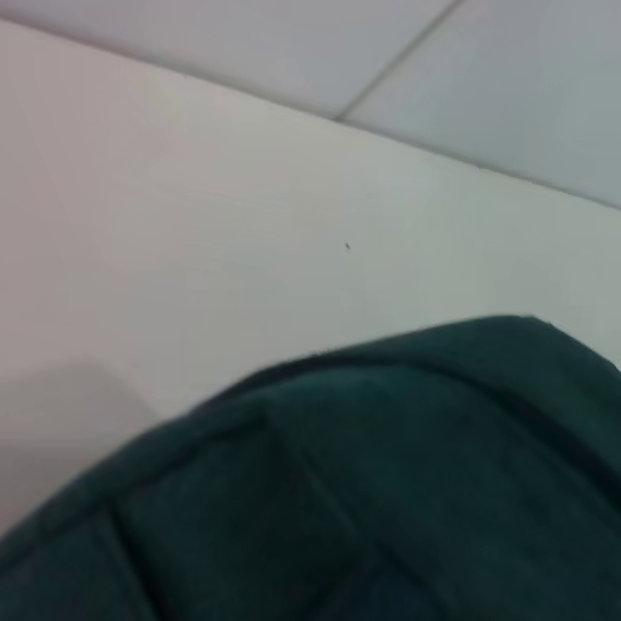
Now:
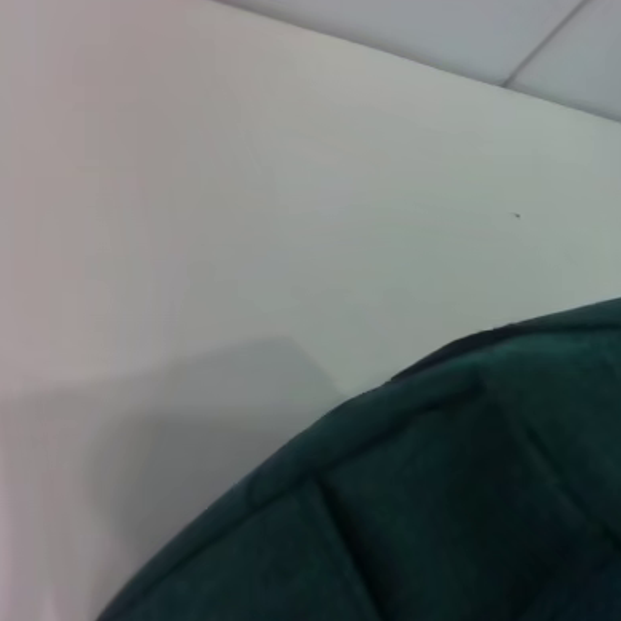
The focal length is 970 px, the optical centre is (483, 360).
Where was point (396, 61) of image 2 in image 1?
[232, 91]
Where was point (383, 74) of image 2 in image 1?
[218, 103]
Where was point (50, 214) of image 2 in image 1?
out of view
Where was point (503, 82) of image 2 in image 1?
[338, 116]
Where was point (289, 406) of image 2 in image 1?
[108, 430]
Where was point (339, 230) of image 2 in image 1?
[166, 256]
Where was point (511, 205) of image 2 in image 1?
[345, 235]
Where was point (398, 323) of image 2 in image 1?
[225, 348]
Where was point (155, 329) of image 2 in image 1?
out of view
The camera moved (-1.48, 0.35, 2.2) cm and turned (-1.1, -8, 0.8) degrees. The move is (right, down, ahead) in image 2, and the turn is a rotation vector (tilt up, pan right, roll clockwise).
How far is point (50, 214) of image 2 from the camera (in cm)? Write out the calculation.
In image 1: out of view, so can't triangulate
Depth by eye: about 30.9 cm
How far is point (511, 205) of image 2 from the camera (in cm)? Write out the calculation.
In image 1: (345, 235)
Lens distortion: small
Corrected for the turn = (345, 235) rotated by (1.1, 8, -0.8) degrees = (479, 218)
Shift in x = 479 - 511 = -32 px
Pixels from centre = 479 - 483 = -4 px
Depth = (focal length * move right - pixels from centre * move ahead) / shift = (970 * (-1.48) - (-4) * 2.2) / (-32) = (-1435.6 - (-8.8)) / (-32) = -1426.8 / (-32) = 44.6 cm
